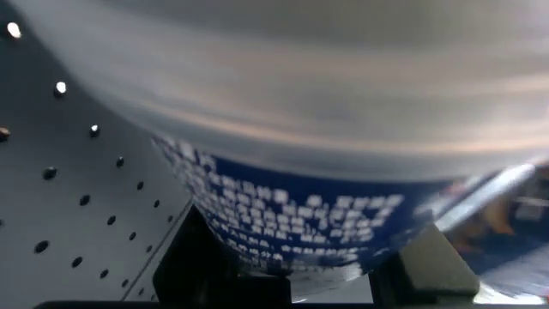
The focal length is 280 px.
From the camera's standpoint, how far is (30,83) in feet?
0.34

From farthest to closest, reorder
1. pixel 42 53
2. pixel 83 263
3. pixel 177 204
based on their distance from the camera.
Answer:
pixel 177 204 > pixel 83 263 > pixel 42 53

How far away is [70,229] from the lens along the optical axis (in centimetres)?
14.0

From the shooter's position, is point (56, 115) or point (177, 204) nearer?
point (56, 115)

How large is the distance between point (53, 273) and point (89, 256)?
0.063ft

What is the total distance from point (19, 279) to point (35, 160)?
0.182ft

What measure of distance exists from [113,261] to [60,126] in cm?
9.7

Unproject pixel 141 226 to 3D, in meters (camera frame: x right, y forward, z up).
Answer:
(-0.089, 0.190, -0.046)

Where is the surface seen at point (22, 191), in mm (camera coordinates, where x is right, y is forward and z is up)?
(-102, 114, -13)

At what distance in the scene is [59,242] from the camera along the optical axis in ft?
0.45

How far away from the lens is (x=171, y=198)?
210mm

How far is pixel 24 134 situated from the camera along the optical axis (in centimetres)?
10.7

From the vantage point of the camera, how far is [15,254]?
11.9 centimetres

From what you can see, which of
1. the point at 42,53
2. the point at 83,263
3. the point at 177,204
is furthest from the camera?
the point at 177,204

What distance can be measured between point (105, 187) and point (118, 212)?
0.02 meters

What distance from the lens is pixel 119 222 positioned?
0.17m

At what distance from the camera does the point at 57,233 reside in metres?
0.13

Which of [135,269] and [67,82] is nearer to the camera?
[67,82]

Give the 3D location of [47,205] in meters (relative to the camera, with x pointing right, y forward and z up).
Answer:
(-0.101, 0.125, -0.021)

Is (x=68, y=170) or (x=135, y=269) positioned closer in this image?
(x=68, y=170)

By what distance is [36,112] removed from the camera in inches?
4.23

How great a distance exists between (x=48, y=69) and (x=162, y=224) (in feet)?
0.44
